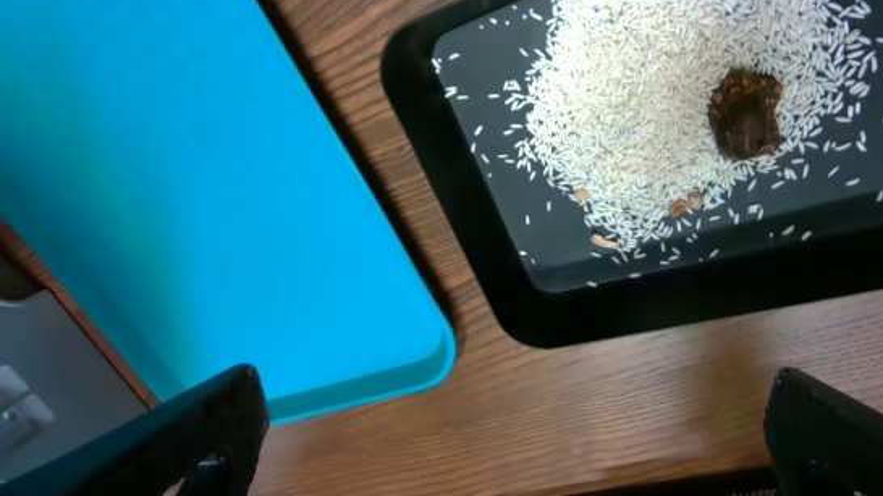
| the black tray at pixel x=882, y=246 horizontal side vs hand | right |
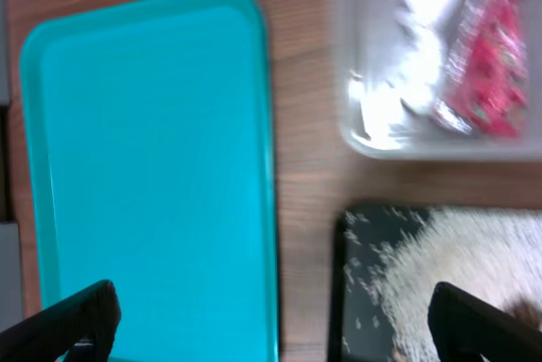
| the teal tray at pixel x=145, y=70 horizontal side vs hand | left |
